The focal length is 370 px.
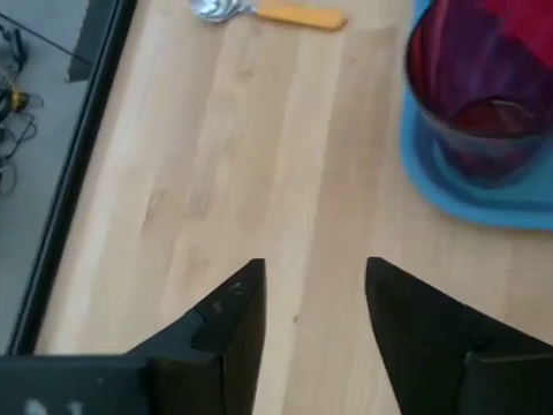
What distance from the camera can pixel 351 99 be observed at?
31.8cm

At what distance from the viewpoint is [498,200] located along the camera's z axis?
24.5 cm

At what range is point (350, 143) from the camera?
0.309m

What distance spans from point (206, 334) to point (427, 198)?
22.3cm

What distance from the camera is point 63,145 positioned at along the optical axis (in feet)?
5.977

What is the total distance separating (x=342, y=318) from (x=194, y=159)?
21.4 cm

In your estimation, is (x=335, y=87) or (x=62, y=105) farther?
(x=62, y=105)

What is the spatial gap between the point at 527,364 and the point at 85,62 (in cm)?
226.7

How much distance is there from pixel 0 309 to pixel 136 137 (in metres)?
1.794

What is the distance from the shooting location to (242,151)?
0.356 metres

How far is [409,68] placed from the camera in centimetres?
17.8

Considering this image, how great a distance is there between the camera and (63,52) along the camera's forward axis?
80.79 inches

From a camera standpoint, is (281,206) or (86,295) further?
(86,295)

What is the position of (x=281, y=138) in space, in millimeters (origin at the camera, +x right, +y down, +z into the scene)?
(5, -62, 340)

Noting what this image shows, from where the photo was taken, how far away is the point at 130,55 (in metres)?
0.470

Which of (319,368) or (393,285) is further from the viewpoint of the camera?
(319,368)

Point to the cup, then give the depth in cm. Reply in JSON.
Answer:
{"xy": [491, 105], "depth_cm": 25.1}

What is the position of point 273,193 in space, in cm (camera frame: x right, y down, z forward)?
(-0.2, -1.3, 33.0)
